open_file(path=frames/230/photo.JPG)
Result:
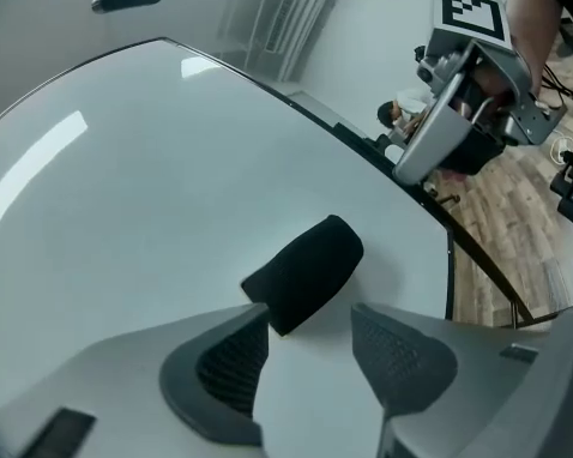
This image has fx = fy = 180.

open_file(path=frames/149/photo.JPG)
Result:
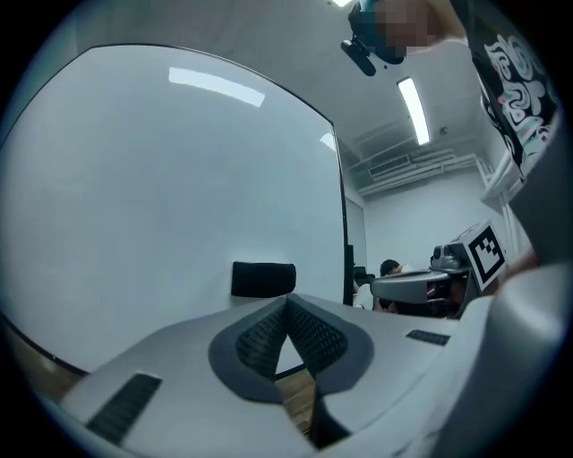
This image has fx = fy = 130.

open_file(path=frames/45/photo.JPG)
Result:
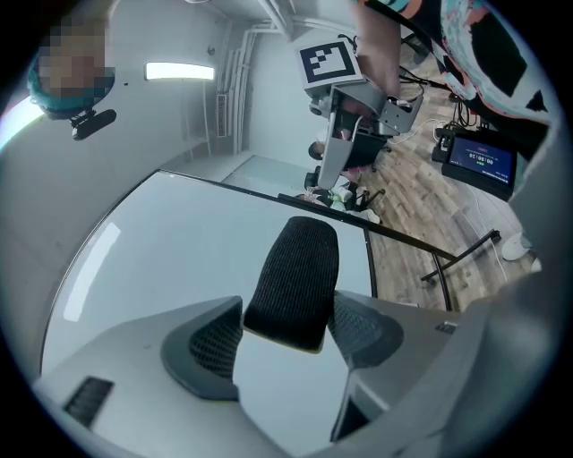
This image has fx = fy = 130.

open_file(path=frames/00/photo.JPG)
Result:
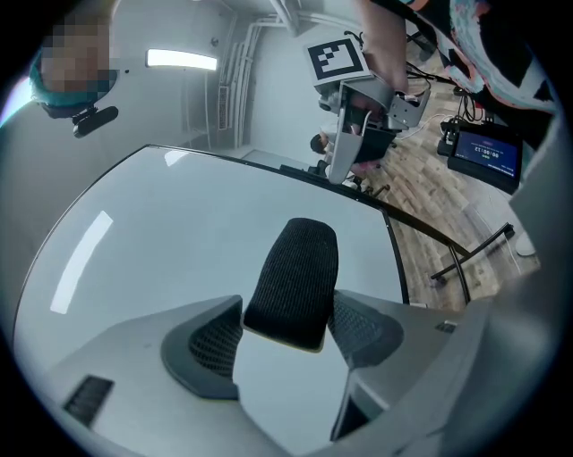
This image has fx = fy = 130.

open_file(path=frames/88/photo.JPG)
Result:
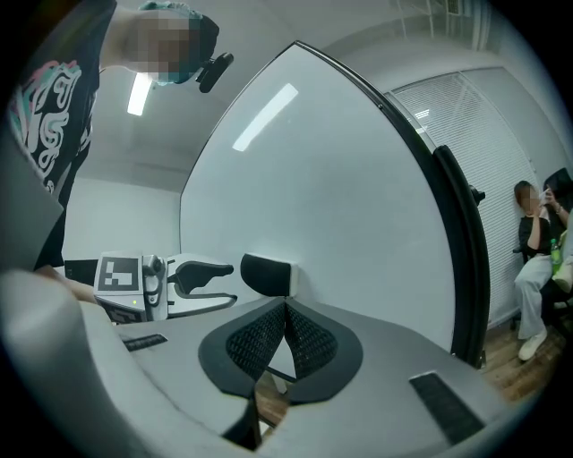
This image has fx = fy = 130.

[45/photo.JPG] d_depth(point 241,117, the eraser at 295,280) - 220.6 cm.
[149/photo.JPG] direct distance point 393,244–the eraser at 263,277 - 315.7 cm.
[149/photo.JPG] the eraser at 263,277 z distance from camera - 20.1 cm.
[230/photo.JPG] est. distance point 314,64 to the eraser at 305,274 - 344.3 cm.
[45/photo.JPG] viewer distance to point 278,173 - 267.7 cm.
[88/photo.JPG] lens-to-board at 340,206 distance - 15.7 cm.
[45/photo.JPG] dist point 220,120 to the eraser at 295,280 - 339.4 cm.
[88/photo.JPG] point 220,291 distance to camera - 36.0 cm.
